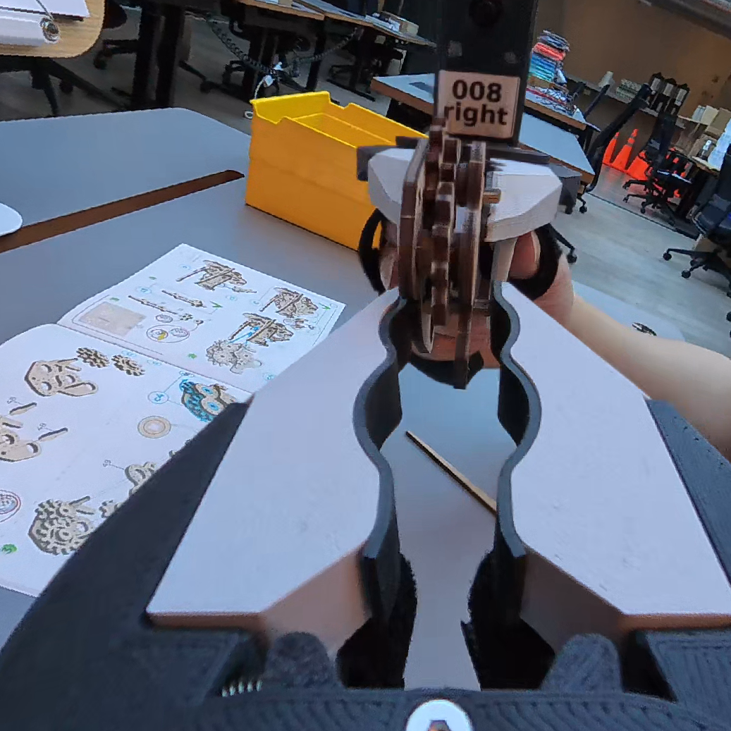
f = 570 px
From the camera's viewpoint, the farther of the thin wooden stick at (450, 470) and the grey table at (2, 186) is the grey table.
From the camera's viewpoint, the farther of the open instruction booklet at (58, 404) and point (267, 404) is the open instruction booklet at (58, 404).
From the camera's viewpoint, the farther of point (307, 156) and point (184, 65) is point (184, 65).
